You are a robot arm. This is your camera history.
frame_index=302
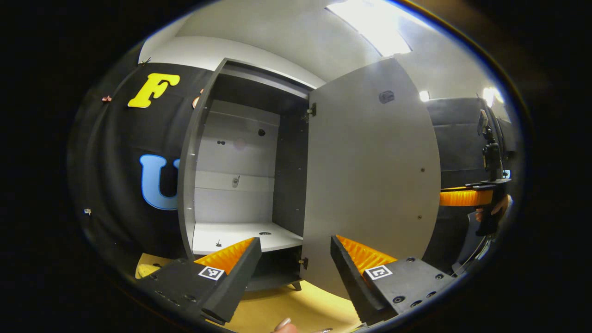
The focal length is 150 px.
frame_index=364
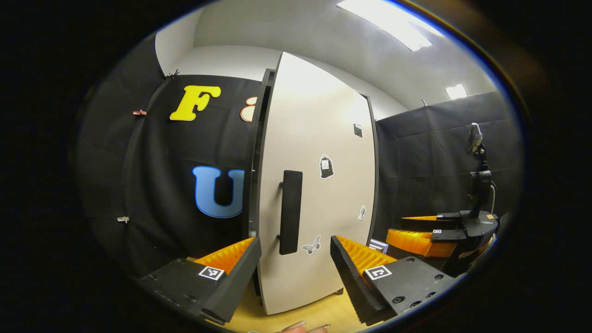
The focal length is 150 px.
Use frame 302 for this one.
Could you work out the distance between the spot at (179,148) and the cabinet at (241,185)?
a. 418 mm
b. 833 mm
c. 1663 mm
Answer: a
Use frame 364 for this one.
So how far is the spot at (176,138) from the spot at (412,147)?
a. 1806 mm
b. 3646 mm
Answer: a
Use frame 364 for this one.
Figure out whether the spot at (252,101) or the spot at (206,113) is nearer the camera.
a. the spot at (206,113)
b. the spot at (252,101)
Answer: a
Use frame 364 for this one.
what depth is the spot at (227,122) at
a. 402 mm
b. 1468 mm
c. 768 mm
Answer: c
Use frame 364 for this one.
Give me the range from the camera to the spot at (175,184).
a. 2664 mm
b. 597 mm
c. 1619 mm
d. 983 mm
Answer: b
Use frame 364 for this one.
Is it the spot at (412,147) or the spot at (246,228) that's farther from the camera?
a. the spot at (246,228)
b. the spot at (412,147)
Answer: b
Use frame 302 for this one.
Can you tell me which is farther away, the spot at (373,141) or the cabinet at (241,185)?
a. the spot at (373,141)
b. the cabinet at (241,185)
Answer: b
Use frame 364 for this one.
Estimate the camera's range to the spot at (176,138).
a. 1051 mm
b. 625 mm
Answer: b
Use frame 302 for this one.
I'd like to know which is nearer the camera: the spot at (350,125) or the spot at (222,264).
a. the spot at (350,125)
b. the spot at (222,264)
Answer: b
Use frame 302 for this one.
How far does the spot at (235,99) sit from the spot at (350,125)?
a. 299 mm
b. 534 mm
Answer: b
